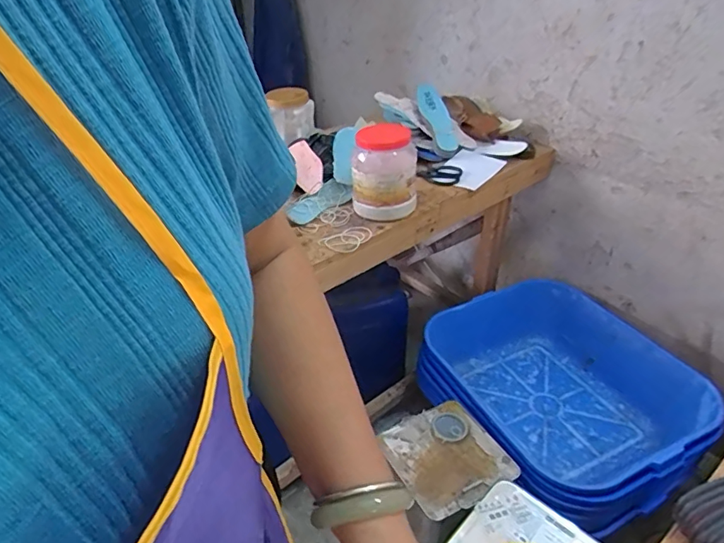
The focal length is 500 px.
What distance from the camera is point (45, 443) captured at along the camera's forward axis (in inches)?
5.98

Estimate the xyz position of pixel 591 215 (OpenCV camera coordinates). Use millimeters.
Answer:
(618, -152, 1424)

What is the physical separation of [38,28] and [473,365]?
146.1 centimetres

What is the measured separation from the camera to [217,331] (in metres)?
0.19

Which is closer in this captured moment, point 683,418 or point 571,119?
point 683,418

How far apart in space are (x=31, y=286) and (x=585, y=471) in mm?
1353

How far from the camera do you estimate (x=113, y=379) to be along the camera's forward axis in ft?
0.55

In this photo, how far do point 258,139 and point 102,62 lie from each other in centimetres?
13.4

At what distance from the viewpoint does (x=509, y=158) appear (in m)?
1.39

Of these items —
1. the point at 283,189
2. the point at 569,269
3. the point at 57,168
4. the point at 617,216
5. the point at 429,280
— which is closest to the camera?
the point at 57,168

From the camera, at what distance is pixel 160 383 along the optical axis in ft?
0.58

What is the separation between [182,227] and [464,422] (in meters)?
1.08

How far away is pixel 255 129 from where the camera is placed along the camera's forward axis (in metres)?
0.29

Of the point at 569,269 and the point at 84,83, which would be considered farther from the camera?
the point at 569,269

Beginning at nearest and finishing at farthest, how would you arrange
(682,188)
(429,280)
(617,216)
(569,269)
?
(682,188)
(617,216)
(569,269)
(429,280)

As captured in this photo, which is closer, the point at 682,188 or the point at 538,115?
the point at 682,188

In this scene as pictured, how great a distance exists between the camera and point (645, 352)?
54.17 inches

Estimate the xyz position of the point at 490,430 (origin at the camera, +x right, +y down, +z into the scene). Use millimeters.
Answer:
(290, 362, 1173)

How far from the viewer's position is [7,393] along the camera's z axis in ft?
0.48

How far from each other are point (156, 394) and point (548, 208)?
1481 mm

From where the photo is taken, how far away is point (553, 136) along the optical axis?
1.46m

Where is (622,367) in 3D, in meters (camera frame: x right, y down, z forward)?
(0.696, 0.257, 1.415)

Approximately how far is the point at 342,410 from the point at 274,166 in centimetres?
17.1
